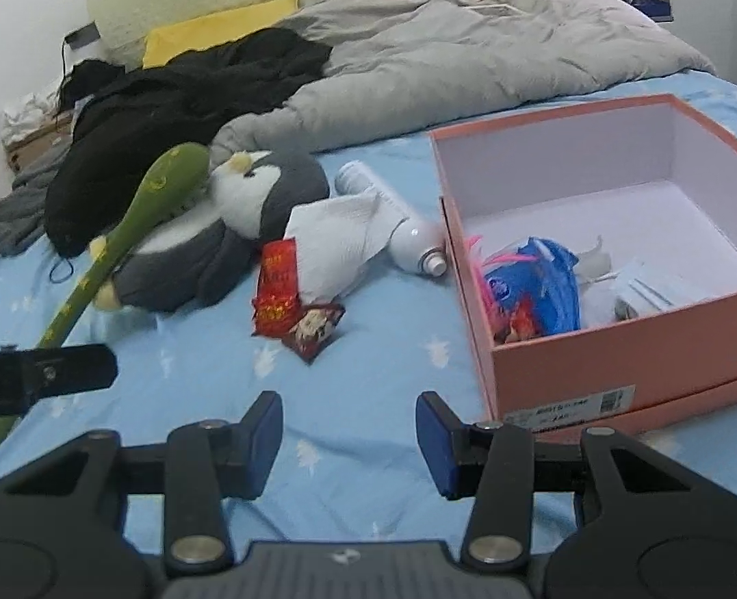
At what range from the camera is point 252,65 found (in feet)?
2.858

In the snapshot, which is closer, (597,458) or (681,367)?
(597,458)

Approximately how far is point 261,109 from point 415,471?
653 mm

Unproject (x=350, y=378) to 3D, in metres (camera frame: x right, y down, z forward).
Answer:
(-0.016, 0.070, 0.451)

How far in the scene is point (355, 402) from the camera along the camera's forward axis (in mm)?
427

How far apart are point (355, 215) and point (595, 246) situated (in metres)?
0.263

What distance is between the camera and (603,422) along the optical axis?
31.4cm

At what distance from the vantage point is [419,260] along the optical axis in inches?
20.21

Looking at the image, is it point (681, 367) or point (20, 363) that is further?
point (681, 367)

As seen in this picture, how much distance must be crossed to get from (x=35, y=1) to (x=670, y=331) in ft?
8.186

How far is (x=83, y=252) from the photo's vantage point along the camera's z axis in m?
0.772

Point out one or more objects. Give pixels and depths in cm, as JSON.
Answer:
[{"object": "blue bag", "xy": [532, 283], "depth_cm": 41.9}, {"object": "pink box", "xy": [682, 338], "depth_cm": 27.2}]

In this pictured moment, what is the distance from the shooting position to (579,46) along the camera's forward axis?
2.795ft

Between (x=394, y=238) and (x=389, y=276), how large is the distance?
4.3cm

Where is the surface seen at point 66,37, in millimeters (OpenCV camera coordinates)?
(-1349, -1172, 1767)

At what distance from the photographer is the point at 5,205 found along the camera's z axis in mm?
986

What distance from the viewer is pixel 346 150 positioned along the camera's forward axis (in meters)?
0.798

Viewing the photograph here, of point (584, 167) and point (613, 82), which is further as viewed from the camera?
point (613, 82)
